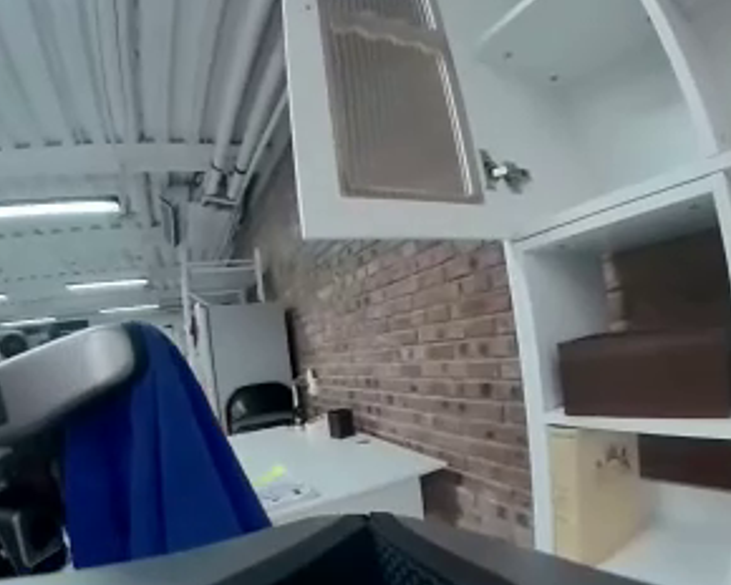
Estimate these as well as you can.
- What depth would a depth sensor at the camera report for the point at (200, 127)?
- 108.8 inches
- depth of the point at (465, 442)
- 42.8 inches
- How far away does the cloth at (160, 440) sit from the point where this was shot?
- 5.2 inches
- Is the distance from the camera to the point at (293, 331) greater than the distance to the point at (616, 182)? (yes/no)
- yes
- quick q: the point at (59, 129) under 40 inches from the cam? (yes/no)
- no
